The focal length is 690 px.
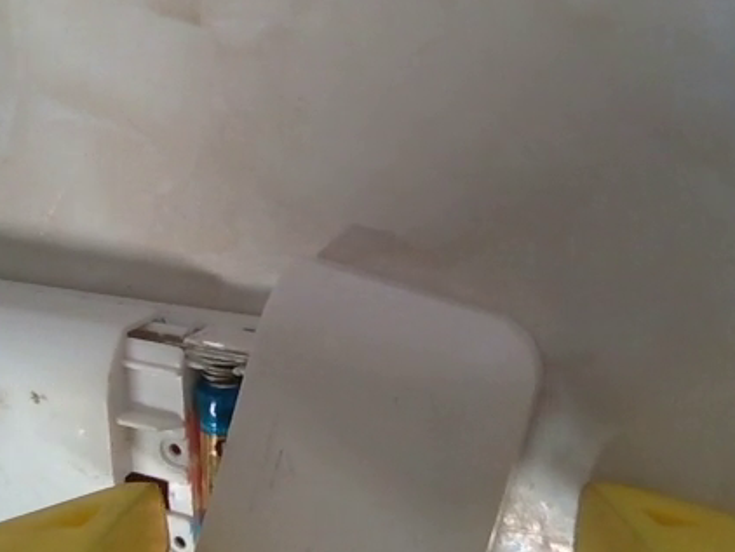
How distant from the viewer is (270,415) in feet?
0.299

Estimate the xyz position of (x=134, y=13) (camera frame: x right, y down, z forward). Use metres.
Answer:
(-0.036, -0.041, 0.104)

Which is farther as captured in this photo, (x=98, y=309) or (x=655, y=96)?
(x=98, y=309)

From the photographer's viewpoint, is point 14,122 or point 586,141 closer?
point 586,141

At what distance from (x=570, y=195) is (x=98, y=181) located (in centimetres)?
7.6

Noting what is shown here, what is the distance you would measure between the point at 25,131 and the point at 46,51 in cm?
1.5

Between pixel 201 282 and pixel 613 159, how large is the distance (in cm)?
6.5

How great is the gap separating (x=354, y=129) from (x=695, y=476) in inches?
2.55

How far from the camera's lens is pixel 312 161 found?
9.9 cm

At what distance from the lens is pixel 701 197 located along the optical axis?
0.268 ft

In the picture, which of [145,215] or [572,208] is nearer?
[572,208]

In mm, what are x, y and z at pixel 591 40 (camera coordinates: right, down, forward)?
(27, -29, 82)

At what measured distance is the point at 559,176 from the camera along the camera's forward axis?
87 mm

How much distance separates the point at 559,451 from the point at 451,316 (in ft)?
0.082

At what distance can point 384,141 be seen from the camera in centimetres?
9.5

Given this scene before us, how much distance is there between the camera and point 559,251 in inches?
3.51

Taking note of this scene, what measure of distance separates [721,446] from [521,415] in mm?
26

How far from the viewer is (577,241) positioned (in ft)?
0.289

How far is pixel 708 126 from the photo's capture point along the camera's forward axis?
80 millimetres

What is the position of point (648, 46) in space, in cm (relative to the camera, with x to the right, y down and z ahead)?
(3.3, -2.7, 8.0)

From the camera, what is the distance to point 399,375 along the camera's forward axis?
0.088 metres
